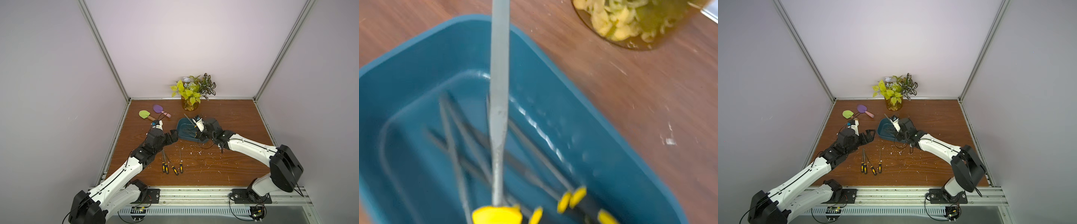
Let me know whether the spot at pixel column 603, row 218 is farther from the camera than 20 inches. No.
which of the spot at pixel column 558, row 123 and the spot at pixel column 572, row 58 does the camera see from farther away The spot at pixel column 572, row 58.
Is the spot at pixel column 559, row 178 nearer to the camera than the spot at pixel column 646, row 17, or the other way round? The spot at pixel column 559, row 178.
